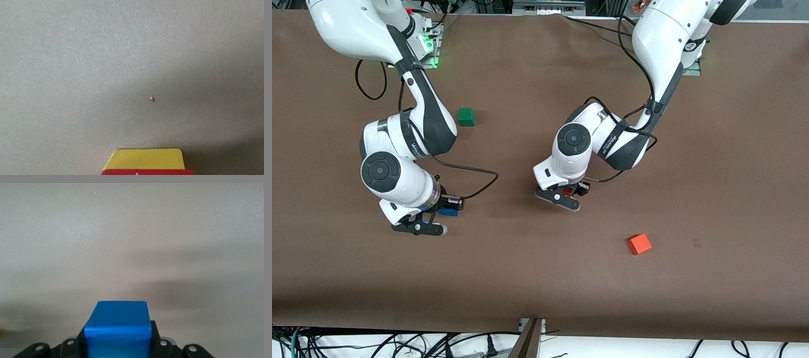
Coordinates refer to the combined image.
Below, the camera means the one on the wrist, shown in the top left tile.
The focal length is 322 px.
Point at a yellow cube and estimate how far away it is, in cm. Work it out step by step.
Position in the image: (144, 160)
Opposite edges: (108, 159), (183, 159)
Size in the image = 183 − 108 = 75 px
True size ≈ 5.0 cm
Depth = focal length × true size ÷ size in the image = 322 × 5.0 ÷ 75 = 21.5 cm
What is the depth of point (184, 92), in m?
0.236
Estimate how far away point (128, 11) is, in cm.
22.9
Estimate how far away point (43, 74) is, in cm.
23.3
